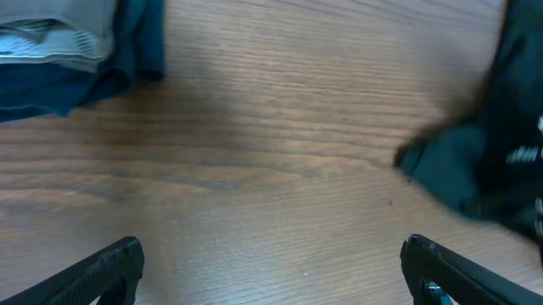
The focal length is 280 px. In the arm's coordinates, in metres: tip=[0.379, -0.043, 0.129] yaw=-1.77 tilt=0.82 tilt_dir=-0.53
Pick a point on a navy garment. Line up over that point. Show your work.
Navy garment: pixel (46, 88)
Going straight down, the gripper lands at: (214, 243)
Gap right in the picture: about -0.113 m
Gap up in the picture: about 0.087 m
Picture right, in the arm's axes = (cos(yaw), sin(yaw)) = (cos(-1.77), sin(-1.77)) = (-0.198, -0.980)
Picture up, in the arm's axes = (-sin(yaw), cos(yaw)) = (0.980, -0.198)
Move = gap right * picture right + gap up * picture up = -0.113 * (-0.198, -0.980) + 0.087 * (0.980, -0.198) = (0.108, 0.094) m
New position = tip + move = (0.379, -0.043) + (0.108, 0.094) = (0.487, 0.051) m
Distance to move = sqrt(0.108^2 + 0.094^2) = 0.143 m
Lined up before the move (within 0.02 m)? 0.143 >= 0.02, so no
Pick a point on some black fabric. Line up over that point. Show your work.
Black fabric: pixel (478, 165)
Going straight down, the gripper lands at: (214, 243)
Gap right in the picture: about 0.310 m
Gap up in the picture: about 0.092 m
Picture right, in the arm's axes = (cos(yaw), sin(yaw)) = (cos(-1.77), sin(-1.77)) = (-0.198, -0.980)
Picture up, in the arm's axes = (-sin(yaw), cos(yaw)) = (0.980, -0.198)
Move = gap right * picture right + gap up * picture up = 0.310 * (-0.198, -0.980) + 0.092 * (0.980, -0.198) = (0.029, -0.322) m
New position = tip + move = (0.379, -0.043) + (0.029, -0.322) = (0.408, -0.365) m
Distance to move = sqrt(0.029^2 + (-0.322)^2) = 0.323 m
Lined up before the move (within 0.02 m)? 0.323 >= 0.02, so no
